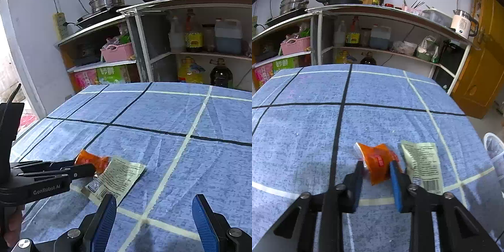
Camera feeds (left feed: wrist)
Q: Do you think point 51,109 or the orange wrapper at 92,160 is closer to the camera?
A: The orange wrapper at 92,160.
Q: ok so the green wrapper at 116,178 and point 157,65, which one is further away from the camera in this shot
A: Point 157,65, it's more distant.
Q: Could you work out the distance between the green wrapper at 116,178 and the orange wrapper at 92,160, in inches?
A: Somewhere around 2.0 in.
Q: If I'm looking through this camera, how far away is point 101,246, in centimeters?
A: Roughly 7.4 cm from the viewpoint.
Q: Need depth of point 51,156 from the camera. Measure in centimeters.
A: 33.0 cm, roughly.
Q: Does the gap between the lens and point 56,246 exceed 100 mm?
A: no
